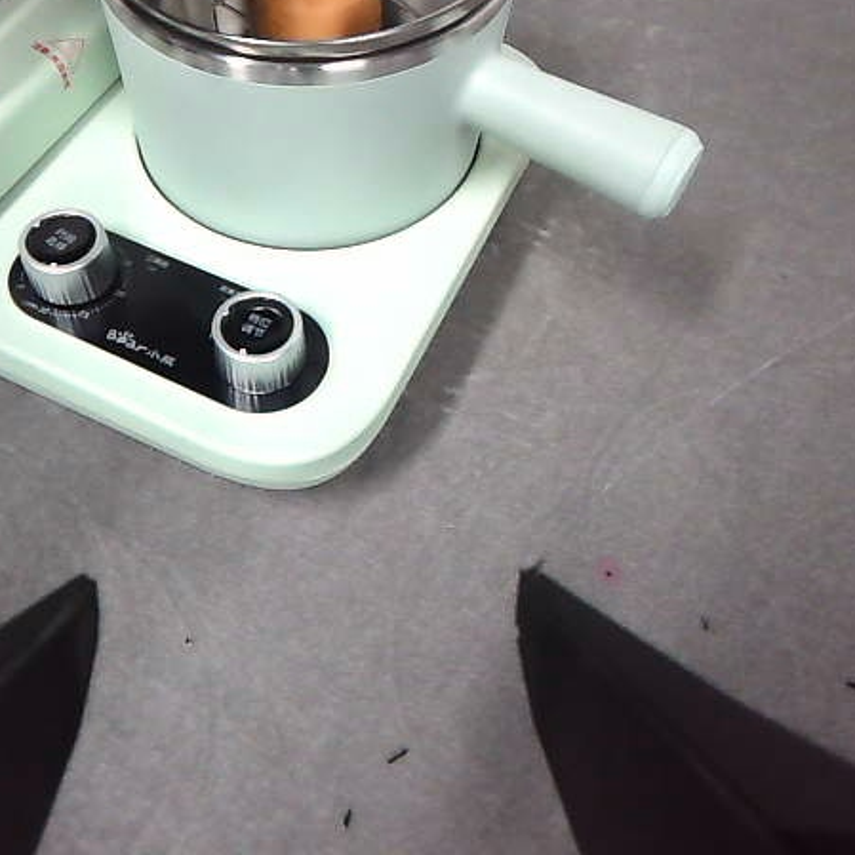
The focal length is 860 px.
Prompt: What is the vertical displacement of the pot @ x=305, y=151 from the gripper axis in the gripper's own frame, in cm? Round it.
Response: up by 4

